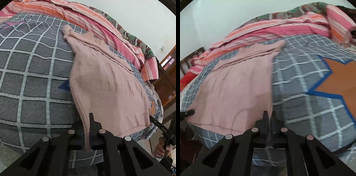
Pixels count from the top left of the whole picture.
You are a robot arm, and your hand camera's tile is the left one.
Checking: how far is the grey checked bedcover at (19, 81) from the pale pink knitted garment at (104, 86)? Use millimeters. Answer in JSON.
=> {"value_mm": 153}
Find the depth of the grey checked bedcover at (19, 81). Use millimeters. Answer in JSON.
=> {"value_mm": 91}
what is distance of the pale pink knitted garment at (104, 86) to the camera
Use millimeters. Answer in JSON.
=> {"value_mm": 164}
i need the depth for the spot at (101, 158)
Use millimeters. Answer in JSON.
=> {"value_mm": 135}
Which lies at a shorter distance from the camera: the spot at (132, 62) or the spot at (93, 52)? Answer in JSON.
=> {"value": "spot at (93, 52)"}
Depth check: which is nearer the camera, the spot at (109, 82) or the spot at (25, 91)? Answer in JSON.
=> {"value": "spot at (25, 91)"}
